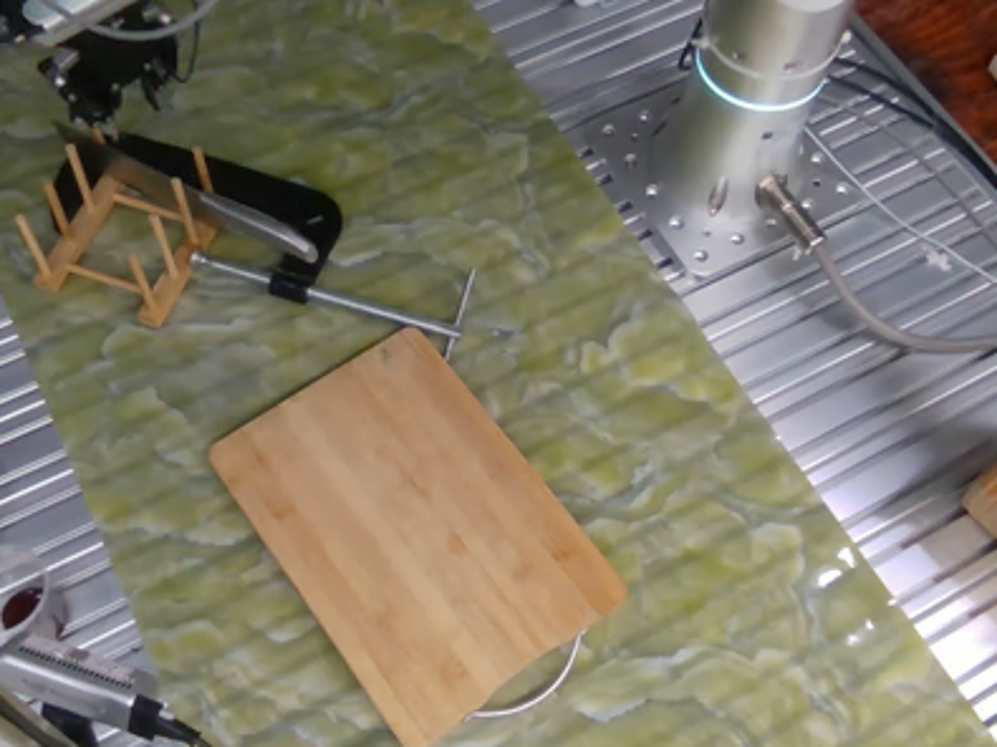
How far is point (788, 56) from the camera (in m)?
1.021
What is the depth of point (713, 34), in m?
1.055
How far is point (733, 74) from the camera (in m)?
1.059
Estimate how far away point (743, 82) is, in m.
1.059
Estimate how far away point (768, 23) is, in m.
0.994
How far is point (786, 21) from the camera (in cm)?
98.6
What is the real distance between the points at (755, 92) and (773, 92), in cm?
1.6
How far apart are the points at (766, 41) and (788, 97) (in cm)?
7.7
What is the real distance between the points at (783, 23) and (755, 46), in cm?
3.6
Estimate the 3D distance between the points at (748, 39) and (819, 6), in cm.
6.9
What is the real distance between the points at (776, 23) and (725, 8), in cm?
5.2
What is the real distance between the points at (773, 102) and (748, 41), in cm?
7.6
